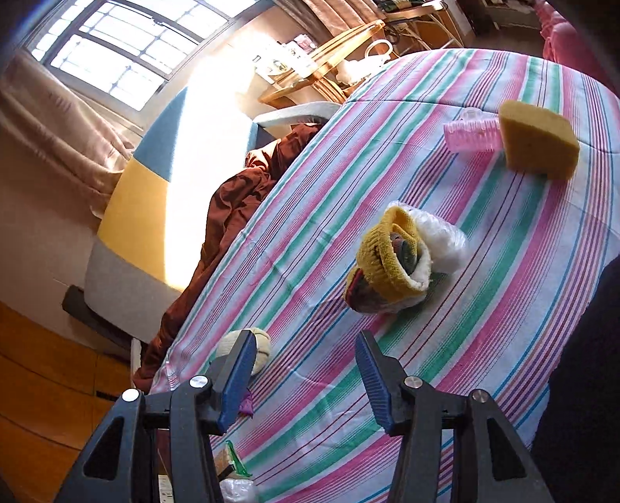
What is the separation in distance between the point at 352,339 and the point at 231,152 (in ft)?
2.87

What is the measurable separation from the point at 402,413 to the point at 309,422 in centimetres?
16.7

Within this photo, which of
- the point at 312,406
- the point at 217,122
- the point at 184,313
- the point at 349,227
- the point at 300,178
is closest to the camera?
the point at 312,406

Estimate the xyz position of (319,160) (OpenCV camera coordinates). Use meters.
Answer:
(0.016, -0.152, 0.379)

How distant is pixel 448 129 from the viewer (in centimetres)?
19.1

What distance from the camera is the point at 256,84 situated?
1.03 metres

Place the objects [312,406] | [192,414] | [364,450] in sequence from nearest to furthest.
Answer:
[192,414], [364,450], [312,406]

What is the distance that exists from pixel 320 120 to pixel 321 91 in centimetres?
31.2

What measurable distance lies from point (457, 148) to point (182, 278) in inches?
40.87

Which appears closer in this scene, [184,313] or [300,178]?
[300,178]

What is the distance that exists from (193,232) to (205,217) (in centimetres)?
7.9

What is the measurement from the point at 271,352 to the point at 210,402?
0.675 ft

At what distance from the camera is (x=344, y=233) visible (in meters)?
0.27

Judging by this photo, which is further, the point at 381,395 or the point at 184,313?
the point at 184,313

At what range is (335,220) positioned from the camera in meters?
0.29

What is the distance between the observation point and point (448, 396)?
66mm

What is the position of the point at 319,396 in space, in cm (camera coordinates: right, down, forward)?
(1.0, 13.3, 19.3)

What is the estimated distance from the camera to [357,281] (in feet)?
0.56

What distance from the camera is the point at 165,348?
1.607 feet

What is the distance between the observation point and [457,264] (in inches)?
5.77

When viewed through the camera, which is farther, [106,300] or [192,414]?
[106,300]

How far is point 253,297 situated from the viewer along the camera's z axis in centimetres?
33.1

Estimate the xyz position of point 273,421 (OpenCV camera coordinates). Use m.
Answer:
(-0.038, 0.181, 0.207)
